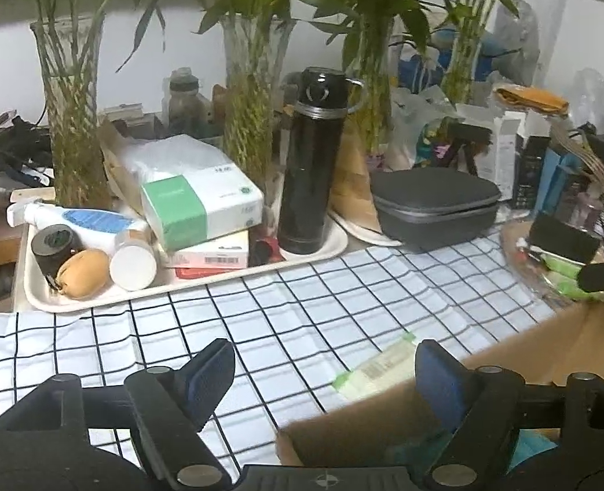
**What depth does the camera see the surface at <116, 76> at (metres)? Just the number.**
0.952

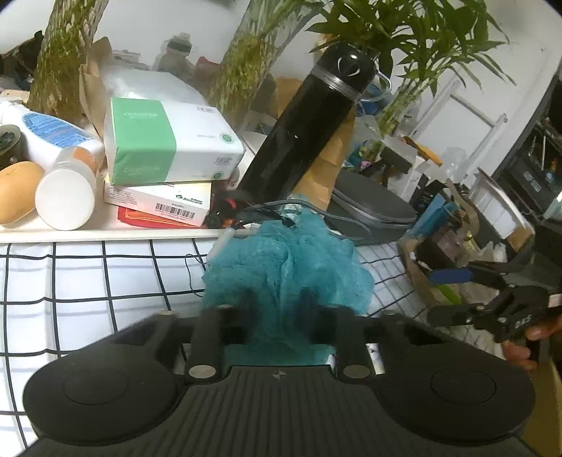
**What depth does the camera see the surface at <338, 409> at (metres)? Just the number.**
0.045

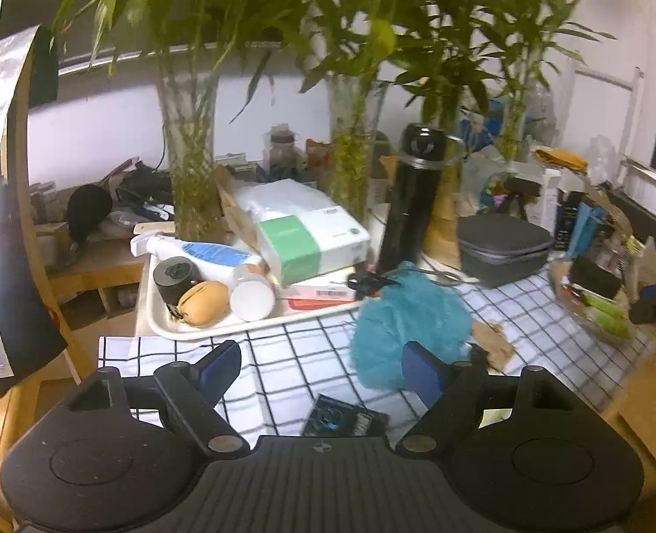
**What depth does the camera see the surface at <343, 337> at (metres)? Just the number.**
0.400

